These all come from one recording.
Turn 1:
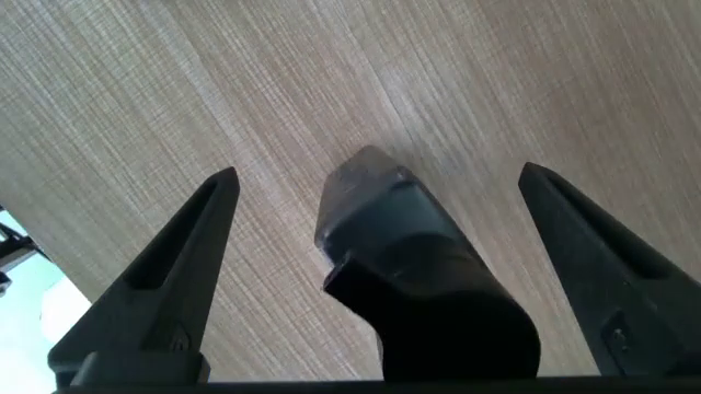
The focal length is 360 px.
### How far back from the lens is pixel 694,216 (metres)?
0.200

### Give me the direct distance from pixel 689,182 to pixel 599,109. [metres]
0.069

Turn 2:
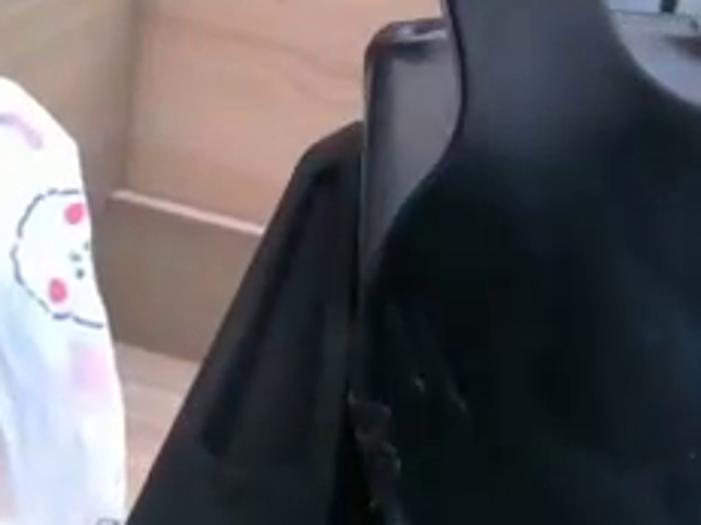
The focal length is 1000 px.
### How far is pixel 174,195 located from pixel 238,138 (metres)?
0.075

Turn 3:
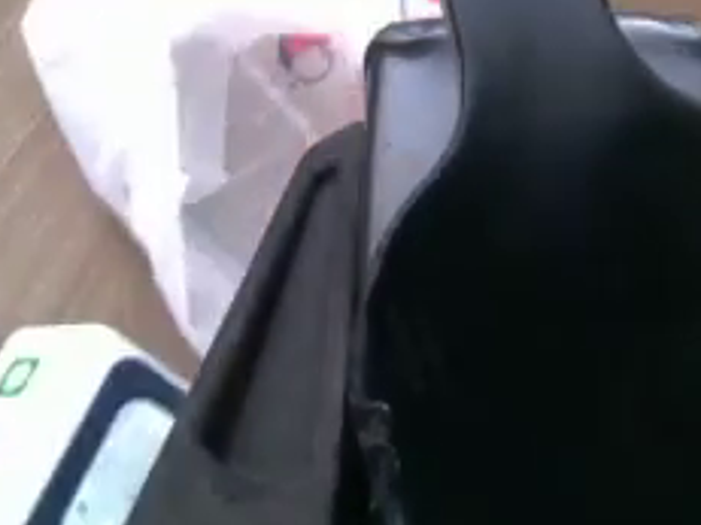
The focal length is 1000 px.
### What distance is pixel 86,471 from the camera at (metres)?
0.340

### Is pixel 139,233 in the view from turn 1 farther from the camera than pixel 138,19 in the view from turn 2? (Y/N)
N.

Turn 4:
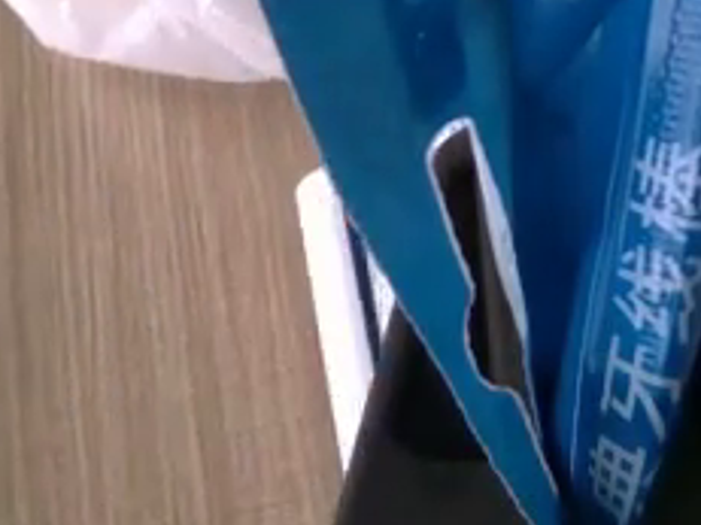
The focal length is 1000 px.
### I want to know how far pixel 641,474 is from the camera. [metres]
0.076

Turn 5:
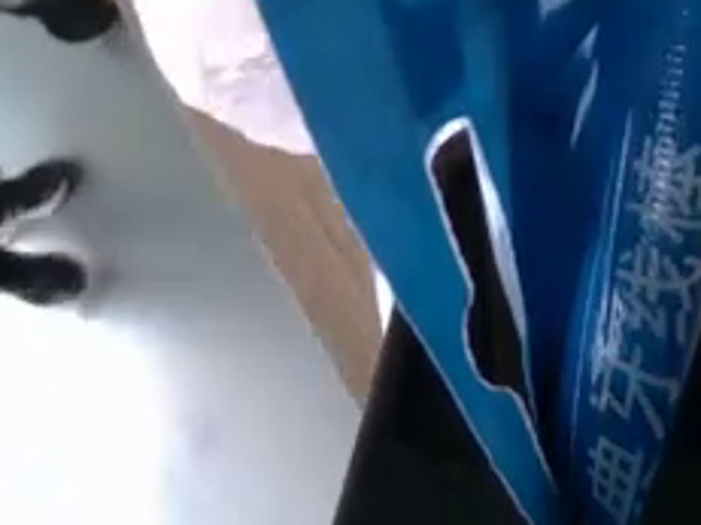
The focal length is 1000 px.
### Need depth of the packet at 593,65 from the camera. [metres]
0.069

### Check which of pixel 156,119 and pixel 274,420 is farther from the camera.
pixel 156,119

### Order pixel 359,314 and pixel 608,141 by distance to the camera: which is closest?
pixel 608,141

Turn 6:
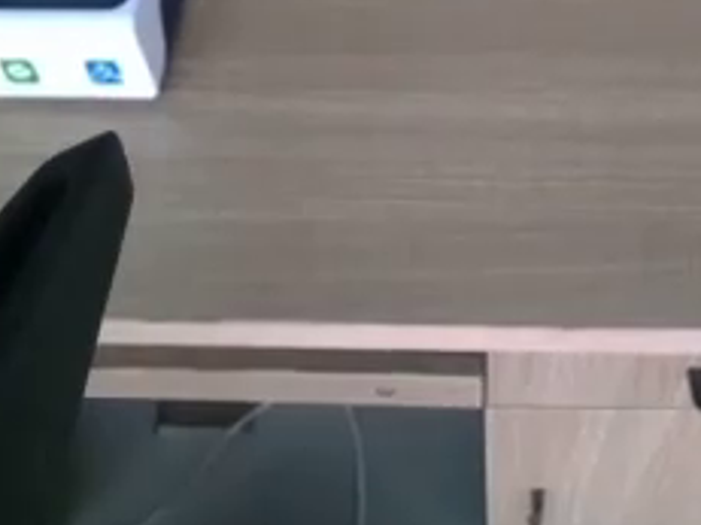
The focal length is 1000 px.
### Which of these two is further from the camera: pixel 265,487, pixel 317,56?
pixel 265,487

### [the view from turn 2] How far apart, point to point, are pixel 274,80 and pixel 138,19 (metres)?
0.115

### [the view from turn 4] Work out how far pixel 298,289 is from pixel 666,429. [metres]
0.209

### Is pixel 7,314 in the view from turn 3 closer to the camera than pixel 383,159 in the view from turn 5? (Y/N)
N.

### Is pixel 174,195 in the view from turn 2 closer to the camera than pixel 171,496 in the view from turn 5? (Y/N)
Y.

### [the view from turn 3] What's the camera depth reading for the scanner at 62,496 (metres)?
0.333

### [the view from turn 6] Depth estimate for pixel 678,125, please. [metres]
0.481

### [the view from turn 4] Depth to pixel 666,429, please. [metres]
0.076

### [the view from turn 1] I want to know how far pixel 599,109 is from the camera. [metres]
0.186

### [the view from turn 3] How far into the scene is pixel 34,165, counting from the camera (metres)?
0.404

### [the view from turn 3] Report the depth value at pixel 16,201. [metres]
0.395

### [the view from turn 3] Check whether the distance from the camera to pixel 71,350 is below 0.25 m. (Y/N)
N.

